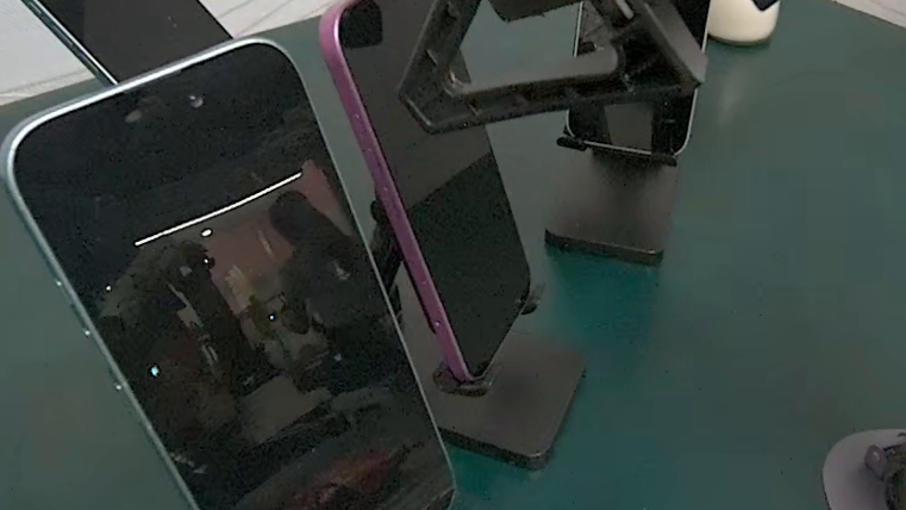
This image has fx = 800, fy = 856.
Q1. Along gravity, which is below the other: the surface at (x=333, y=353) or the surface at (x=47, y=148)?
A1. the surface at (x=333, y=353)

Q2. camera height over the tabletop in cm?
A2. 28.0 cm

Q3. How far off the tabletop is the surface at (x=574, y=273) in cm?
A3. 0.0 cm

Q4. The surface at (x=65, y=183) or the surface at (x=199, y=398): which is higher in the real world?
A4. the surface at (x=65, y=183)

